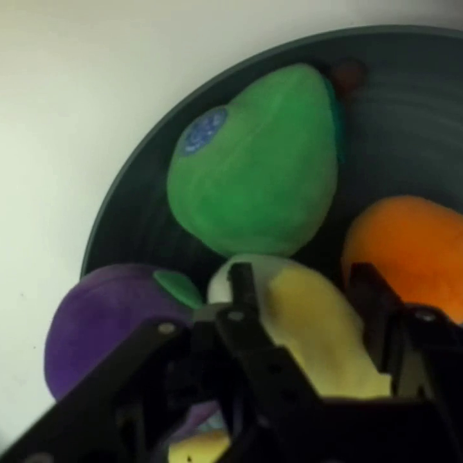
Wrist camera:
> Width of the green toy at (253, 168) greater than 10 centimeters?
nope
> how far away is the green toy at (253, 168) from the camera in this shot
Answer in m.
approx. 0.16 meters
